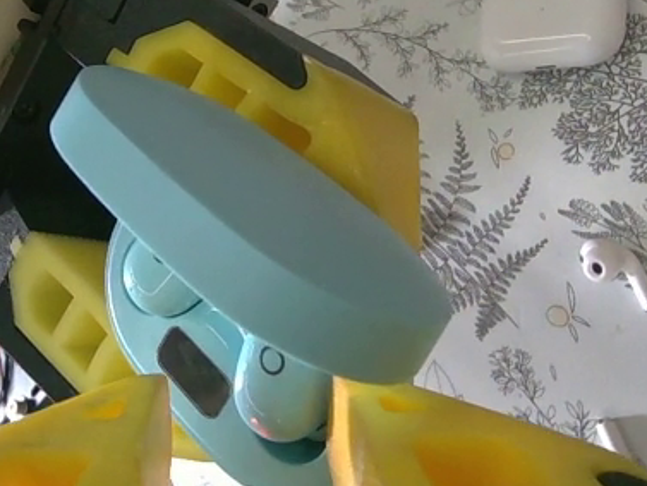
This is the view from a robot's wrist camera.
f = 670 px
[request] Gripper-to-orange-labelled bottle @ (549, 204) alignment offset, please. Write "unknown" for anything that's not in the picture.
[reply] unknown
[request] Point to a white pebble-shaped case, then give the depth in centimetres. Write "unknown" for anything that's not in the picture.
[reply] (553, 18), 28.2 cm
